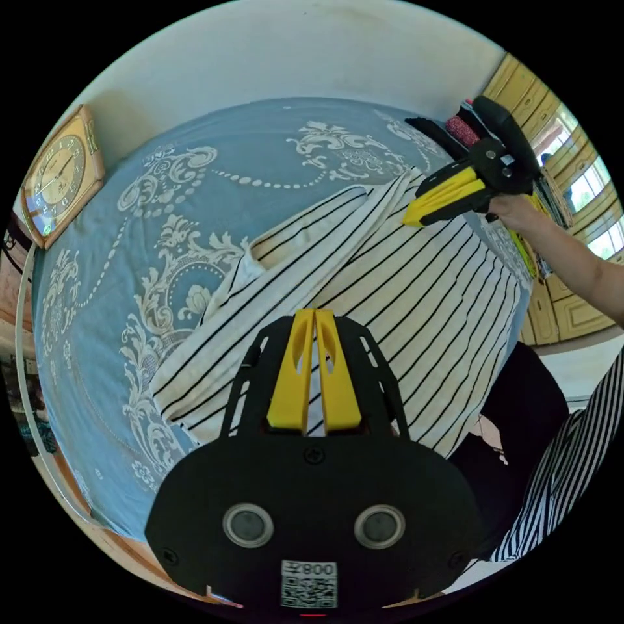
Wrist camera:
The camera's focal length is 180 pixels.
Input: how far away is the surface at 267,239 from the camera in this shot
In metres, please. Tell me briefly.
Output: The depth of the surface at 267,239 is 0.207 metres.
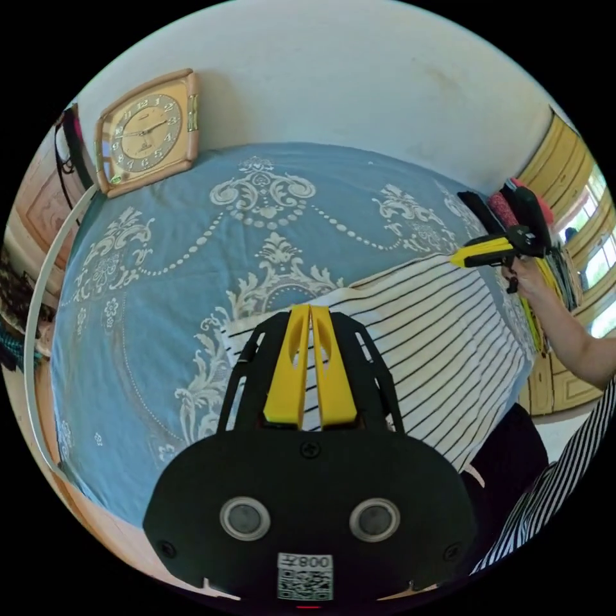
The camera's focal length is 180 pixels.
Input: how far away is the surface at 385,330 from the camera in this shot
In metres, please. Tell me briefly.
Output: The depth of the surface at 385,330 is 0.241 metres.
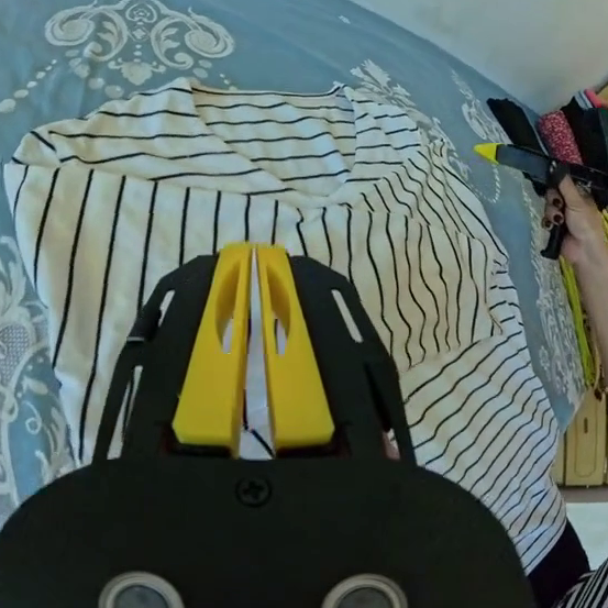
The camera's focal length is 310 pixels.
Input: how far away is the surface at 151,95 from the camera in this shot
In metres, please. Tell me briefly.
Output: The depth of the surface at 151,95 is 0.214 metres.
